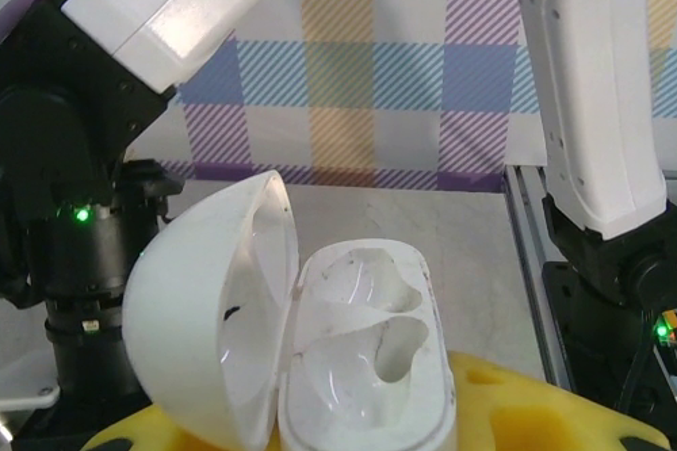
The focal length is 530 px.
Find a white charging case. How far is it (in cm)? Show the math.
Position in the image: (240, 341)
Endpoints: (147, 251), (455, 429)
Apparent size = sqrt((455 - 147)^2 + (429 - 251)^2) = 356 px
Real size: about 4.0 cm
Distance from the camera = focal length * real size / apparent size = 530 * 4.0 / 356 = 6.0 cm
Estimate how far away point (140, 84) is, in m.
0.21
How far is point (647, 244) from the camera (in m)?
0.34
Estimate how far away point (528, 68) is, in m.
0.66
